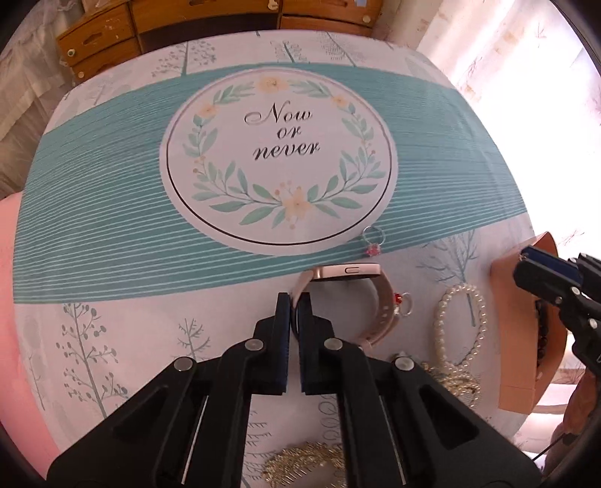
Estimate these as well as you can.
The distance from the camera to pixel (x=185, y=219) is 0.144 m.
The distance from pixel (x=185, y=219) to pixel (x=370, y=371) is 0.139 m.
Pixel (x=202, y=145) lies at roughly 0.163 m from the camera.
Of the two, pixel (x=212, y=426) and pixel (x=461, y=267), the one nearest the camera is pixel (x=212, y=426).
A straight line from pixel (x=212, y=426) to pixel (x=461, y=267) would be 0.203 m long.
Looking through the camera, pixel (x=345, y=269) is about 0.117 m away.
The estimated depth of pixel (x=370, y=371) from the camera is 0.062 m.
